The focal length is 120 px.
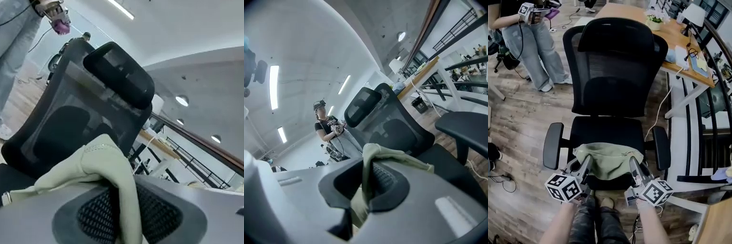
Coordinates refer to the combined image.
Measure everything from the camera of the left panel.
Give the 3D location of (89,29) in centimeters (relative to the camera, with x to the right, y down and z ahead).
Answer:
(-114.0, -313.8, 355.4)

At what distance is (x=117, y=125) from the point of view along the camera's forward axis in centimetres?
55.8

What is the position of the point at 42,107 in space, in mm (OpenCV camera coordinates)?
(-272, -46, 382)

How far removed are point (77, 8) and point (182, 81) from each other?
476.9 cm

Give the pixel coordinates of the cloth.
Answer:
[129, 206]

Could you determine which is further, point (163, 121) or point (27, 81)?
point (27, 81)

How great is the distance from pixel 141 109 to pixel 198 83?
4245 mm

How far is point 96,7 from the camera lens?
132.53 inches

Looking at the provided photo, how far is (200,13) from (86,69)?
3.33 m

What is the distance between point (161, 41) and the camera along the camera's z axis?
12.181ft

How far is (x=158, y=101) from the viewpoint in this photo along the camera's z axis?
4.351 feet

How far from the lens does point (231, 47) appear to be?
1.00 m

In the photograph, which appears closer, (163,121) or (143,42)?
(163,121)

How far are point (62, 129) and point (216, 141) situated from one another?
6.89m

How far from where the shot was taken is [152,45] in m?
4.05

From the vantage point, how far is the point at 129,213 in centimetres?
8.2

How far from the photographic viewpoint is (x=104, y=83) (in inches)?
20.48

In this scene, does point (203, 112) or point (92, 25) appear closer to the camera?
point (92, 25)
